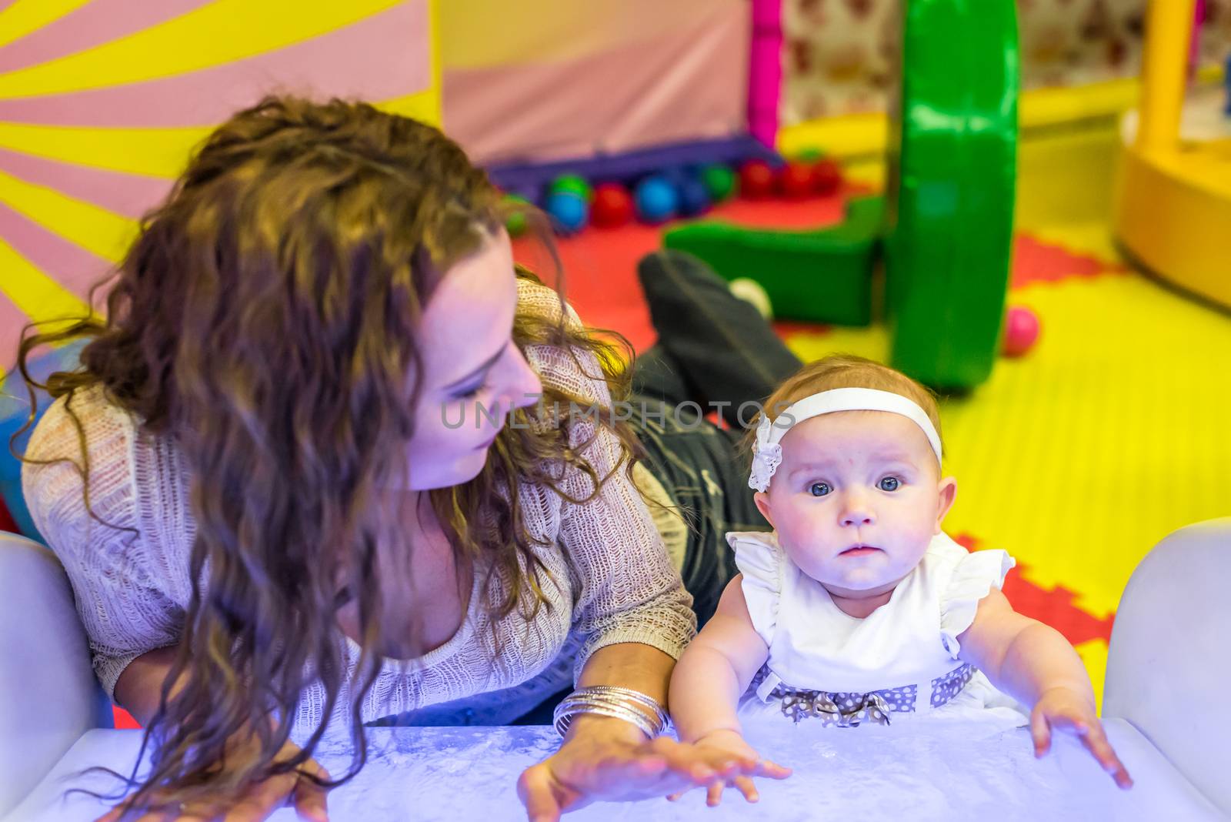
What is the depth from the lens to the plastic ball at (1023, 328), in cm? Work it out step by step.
Opposite edges: (1020, 305), (1020, 357)
True size parallel to the image plane ≈ 9.2 cm
Size in pixels = 357 - 305 = 52 px
Focal length ≈ 1180 px
Depth = focal length × true size / size in pixels = 1180 × 9.2 / 52 = 208.8 cm
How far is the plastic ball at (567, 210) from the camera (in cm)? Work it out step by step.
Opposite edges: (545, 210), (589, 210)
True size parallel to the image plane ≈ 10.1 cm
Size in pixels = 589 - 545 = 44 px
Depth = focal length × true size / size in pixels = 1180 × 10.1 / 44 = 270.9 cm
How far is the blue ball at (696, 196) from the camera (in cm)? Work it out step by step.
Opposite edges: (690, 176), (690, 217)
True size parallel to the image plane ≈ 10.1 cm
Size in pixels = 217 - 176 = 41 px
Depth = focal length × true size / size in pixels = 1180 × 10.1 / 41 = 290.7 cm
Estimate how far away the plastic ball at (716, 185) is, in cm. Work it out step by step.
Opposite edges: (718, 163), (718, 202)
True size parallel to the image plane ≈ 9.7 cm
Size in pixels = 202 - 163 = 39 px
Depth = focal length × true size / size in pixels = 1180 × 9.7 / 39 = 293.5 cm
